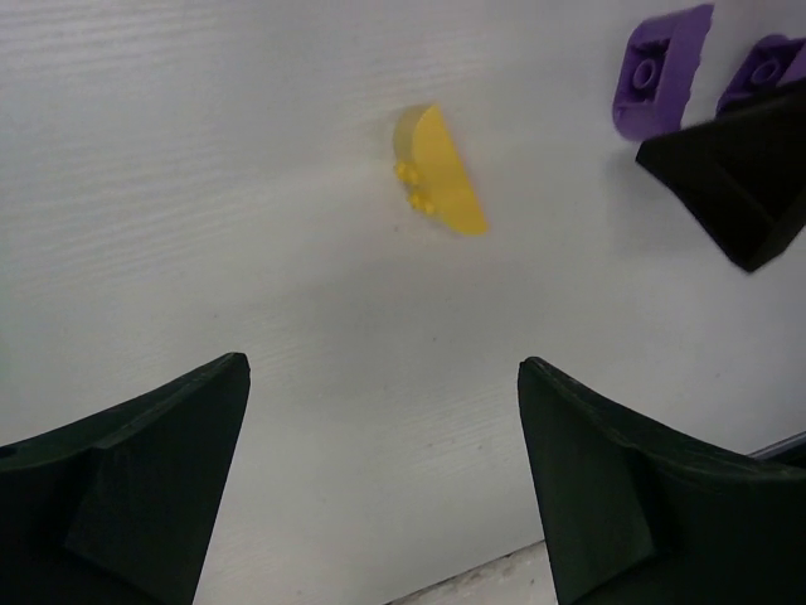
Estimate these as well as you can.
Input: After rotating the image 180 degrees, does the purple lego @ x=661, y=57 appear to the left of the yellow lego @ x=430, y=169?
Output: yes
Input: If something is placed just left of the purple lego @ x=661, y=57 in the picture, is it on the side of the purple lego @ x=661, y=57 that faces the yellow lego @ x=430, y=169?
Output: yes
